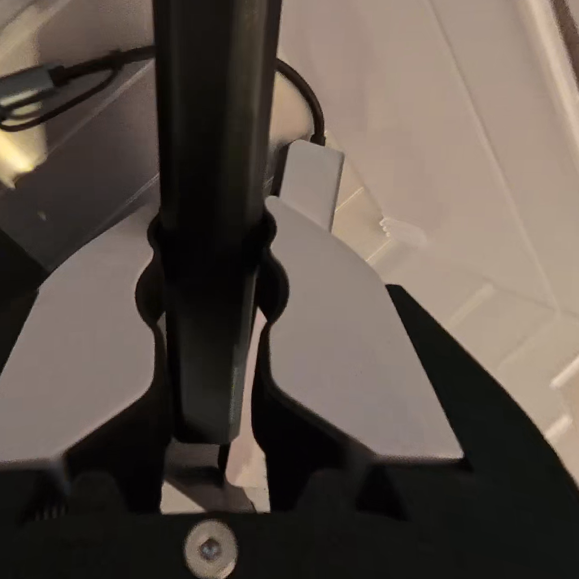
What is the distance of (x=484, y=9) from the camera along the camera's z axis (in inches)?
4.45

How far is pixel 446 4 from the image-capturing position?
4.71 inches

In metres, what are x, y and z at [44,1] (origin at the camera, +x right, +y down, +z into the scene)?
(-0.084, -0.098, 0.132)

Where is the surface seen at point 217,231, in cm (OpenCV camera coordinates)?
(-1.8, -1.4, 10.2)

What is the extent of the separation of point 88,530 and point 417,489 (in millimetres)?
42

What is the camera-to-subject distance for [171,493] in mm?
156

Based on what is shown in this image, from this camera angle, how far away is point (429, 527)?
0.063 metres

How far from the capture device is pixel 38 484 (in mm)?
60

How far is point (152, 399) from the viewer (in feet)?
0.236

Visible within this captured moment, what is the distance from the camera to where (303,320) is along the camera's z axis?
8.9 cm

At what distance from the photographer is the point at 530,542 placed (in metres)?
0.065

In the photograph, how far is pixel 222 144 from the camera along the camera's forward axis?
0.088 meters

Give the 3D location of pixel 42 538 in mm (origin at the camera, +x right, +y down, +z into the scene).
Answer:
(-29, 28, 51)
